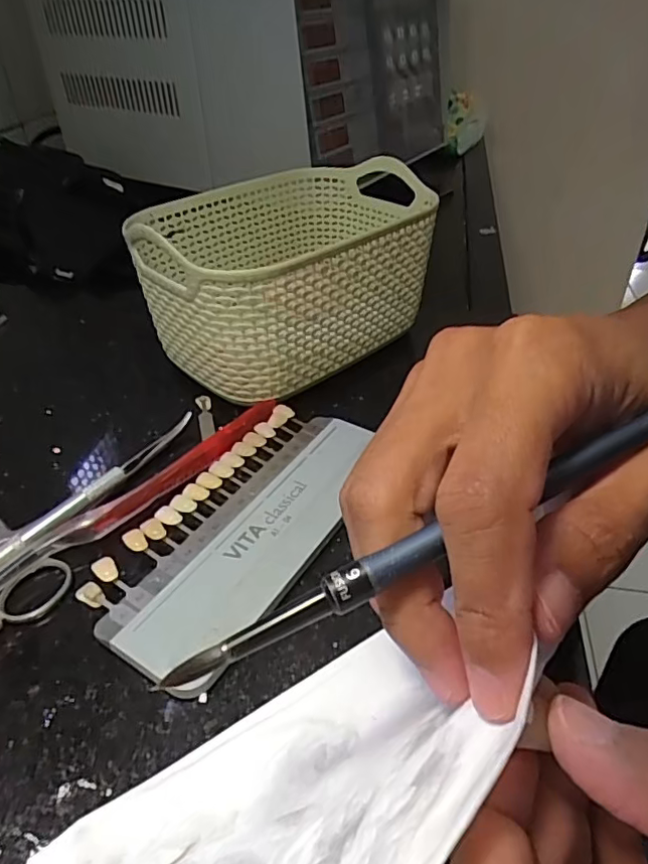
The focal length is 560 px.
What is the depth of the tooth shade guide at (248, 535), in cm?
24.2
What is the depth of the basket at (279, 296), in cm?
33.6
